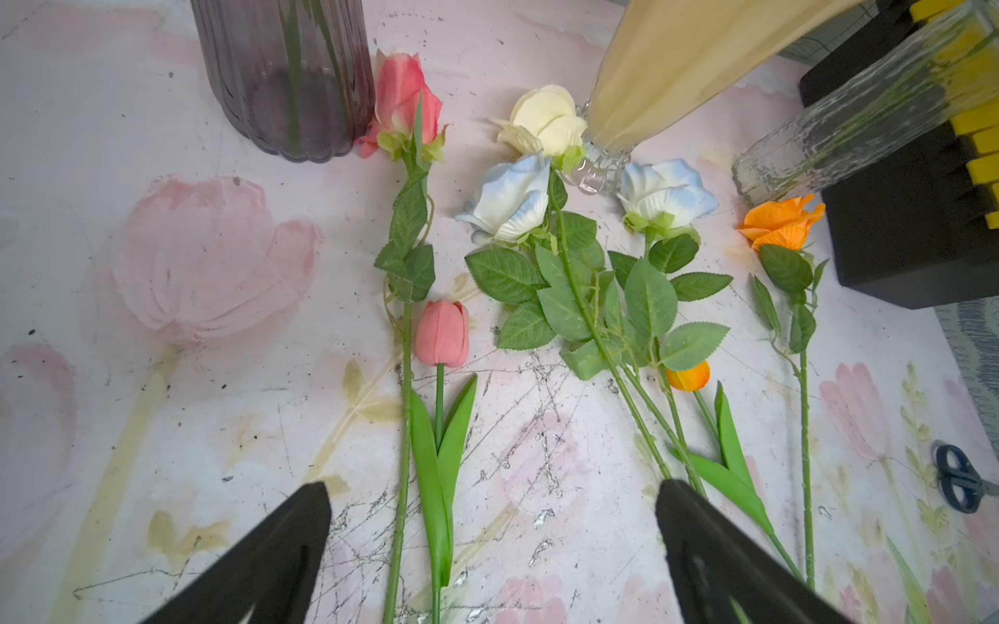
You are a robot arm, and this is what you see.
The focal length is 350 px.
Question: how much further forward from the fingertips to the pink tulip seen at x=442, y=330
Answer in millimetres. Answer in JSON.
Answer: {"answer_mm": 134}

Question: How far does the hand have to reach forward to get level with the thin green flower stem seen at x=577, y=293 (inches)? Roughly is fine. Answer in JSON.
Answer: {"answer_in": 8}

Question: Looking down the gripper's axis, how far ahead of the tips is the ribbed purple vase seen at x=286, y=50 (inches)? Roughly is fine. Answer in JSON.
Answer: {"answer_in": 6}

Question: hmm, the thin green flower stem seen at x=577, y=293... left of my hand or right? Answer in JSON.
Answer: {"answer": "right"}

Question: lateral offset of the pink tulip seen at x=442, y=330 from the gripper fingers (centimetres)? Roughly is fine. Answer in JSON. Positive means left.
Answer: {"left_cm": 3}

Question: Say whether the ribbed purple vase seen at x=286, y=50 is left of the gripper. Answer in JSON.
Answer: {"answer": true}

